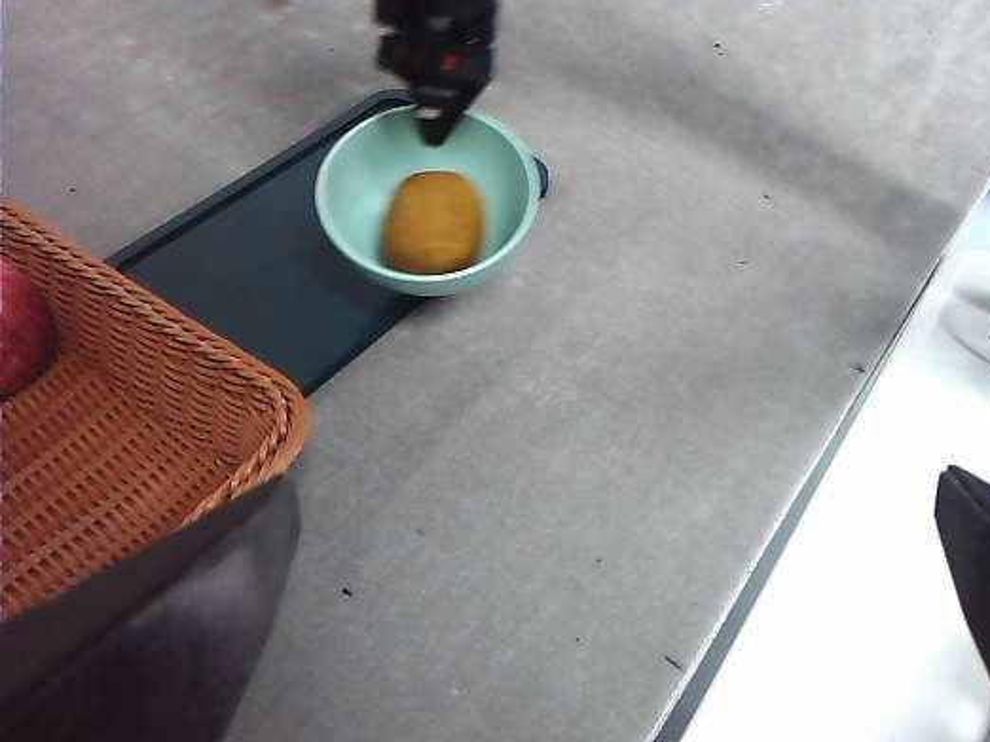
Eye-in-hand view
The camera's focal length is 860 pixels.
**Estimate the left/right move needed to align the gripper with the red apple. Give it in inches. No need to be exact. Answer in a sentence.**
The side-to-side move that centers the gripper on the red apple is 12 inches left.

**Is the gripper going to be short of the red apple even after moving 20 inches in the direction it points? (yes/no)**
No

